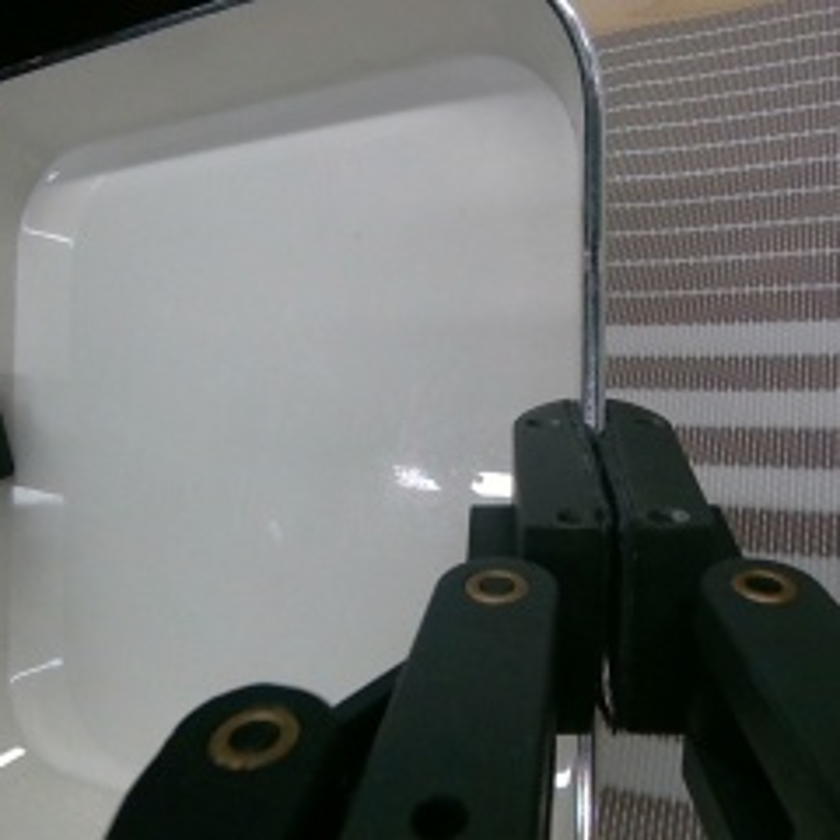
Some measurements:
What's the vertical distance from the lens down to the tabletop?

177 millimetres

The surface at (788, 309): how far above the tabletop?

0 millimetres

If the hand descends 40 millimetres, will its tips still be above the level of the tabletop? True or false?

true

